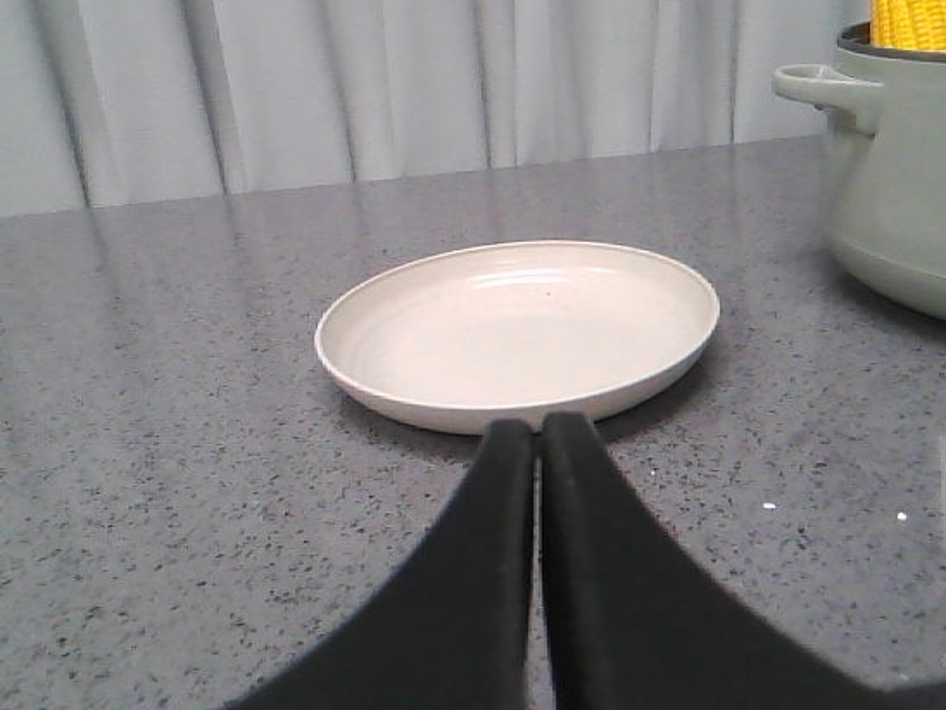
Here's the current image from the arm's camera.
### Would the white round ceramic plate at pixel (461, 339) remain out ahead of the end effector after it moves 20 centimeters forward? Answer yes or no.
yes

### Need the left-right offset of the white round ceramic plate at pixel (461, 339) wrt the fingertips. Report lengths in cm.
3.1 centimeters left

